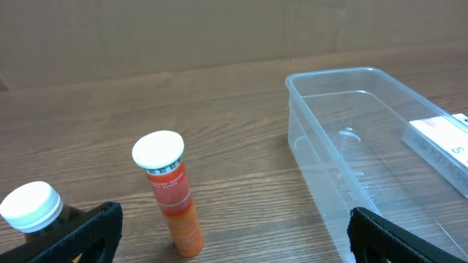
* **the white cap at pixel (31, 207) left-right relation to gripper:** Left.
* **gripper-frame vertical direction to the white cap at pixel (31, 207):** Down.
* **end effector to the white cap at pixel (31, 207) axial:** 4.8 centimetres.
